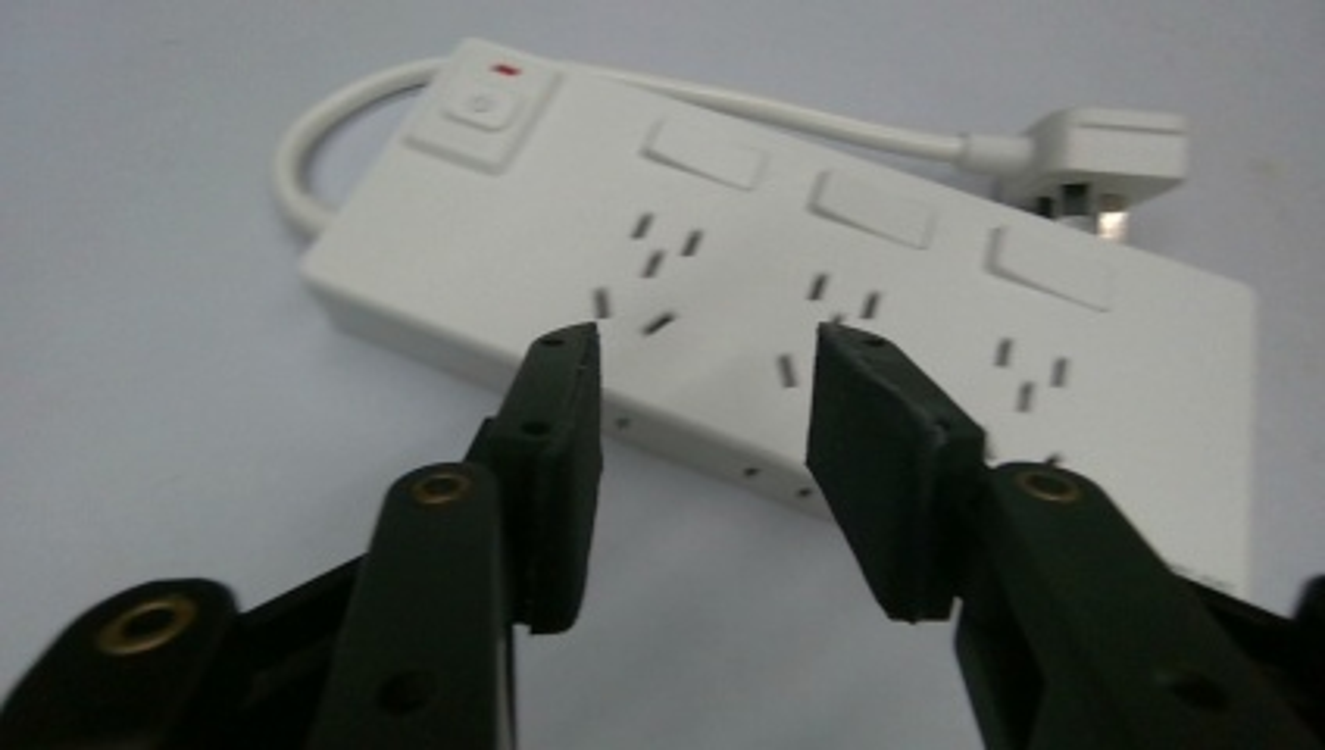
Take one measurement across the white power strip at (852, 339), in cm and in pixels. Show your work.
Real size ≈ 21.3 cm
Opposite edges: (364, 181), (1247, 468)
Size in pixels = √((1247 - 364)² + (468 - 181)²) = 928 px
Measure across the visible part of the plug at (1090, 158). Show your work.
Real size ≈ 3.9 cm
Opposite edges: (1025, 135), (1172, 187)
Size in pixels = √((1172 - 1025)² + (187 - 135)²) = 156 px
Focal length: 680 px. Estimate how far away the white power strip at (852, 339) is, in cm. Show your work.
Depth = focal length × real size / size in pixels = 680 × 21.3 / 928 = 15.6 cm
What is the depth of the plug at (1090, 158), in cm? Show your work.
Depth = focal length × real size / size in pixels = 680 × 3.9 / 156 = 17.0 cm
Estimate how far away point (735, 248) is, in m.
0.163
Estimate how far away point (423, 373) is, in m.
0.174
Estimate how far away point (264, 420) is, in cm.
16.8
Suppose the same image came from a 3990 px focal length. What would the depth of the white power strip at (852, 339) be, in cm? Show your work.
Depth = focal length × real size / size in pixels = 3990 × 21.3 / 928 = 91.6 cm
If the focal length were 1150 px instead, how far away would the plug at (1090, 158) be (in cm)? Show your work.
Depth = focal length × real size / size in pixels = 1150 × 3.9 / 156 = 28.8 cm
